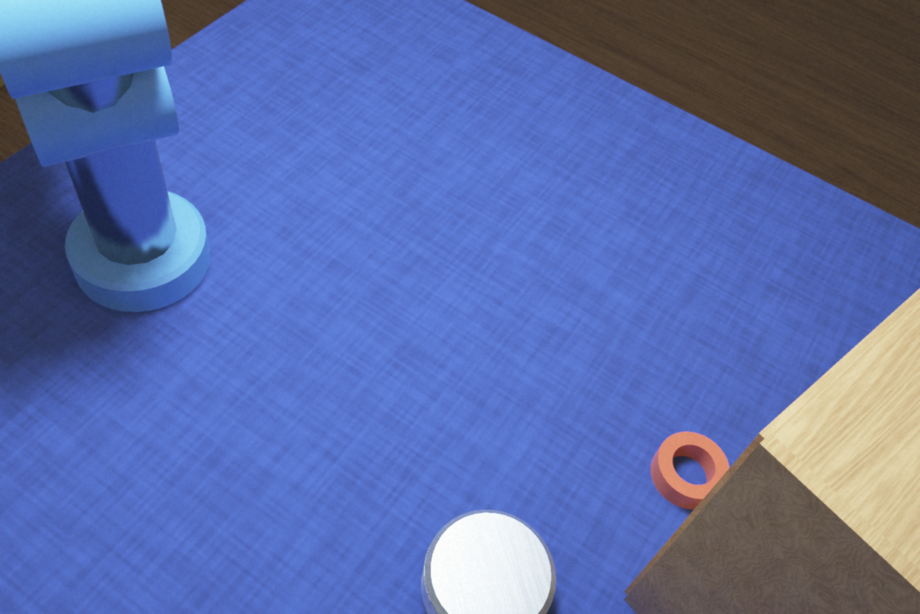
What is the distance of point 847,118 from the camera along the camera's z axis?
2.163 m

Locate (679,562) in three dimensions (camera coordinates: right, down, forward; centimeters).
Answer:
(12.7, 14.8, 49.7)

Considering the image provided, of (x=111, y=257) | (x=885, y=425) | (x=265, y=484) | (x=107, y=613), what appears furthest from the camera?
(x=111, y=257)

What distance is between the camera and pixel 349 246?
729 millimetres

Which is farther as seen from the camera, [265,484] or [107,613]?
[265,484]

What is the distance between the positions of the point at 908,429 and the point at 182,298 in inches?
20.19

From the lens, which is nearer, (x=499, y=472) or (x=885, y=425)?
(x=885, y=425)

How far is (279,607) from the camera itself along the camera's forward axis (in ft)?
1.809

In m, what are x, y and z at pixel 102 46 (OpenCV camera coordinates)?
(-0.190, -0.138, 0.454)

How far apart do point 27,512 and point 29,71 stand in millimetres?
293

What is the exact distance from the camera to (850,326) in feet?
2.423

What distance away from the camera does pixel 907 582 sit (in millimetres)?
359

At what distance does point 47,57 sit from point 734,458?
530 mm

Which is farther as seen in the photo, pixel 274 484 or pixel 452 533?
pixel 274 484

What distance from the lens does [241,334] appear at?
66.7 centimetres

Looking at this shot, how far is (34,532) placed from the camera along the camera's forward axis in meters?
0.562

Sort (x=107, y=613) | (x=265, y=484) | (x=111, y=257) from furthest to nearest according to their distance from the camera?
(x=111, y=257) > (x=265, y=484) > (x=107, y=613)

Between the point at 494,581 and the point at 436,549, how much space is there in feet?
0.136

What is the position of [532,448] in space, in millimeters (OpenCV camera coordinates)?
(54, 105, 637)

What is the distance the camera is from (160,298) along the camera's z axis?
2.164ft

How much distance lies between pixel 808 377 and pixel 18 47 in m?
0.606

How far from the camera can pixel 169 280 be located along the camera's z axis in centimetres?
65.1

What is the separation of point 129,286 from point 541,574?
1.195ft
